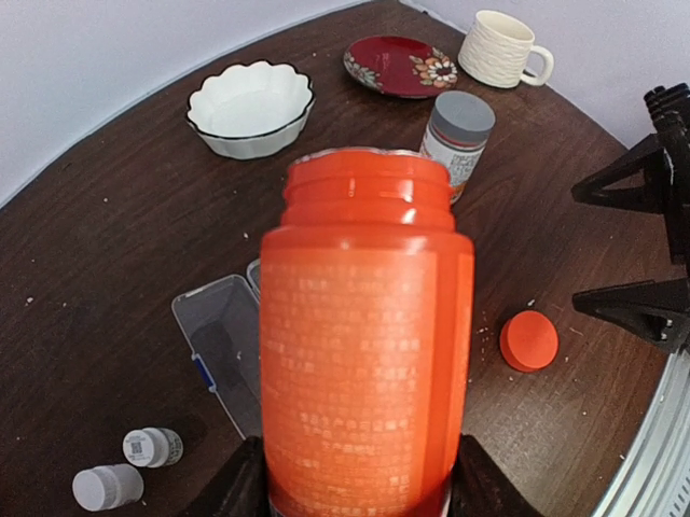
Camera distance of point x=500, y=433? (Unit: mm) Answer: 261 mm
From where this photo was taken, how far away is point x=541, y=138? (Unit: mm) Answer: 419 mm
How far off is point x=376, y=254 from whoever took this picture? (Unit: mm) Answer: 65 mm
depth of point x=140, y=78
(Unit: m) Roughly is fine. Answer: 0.40 m
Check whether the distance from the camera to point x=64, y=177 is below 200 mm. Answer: no
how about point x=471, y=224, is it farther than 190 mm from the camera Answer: yes
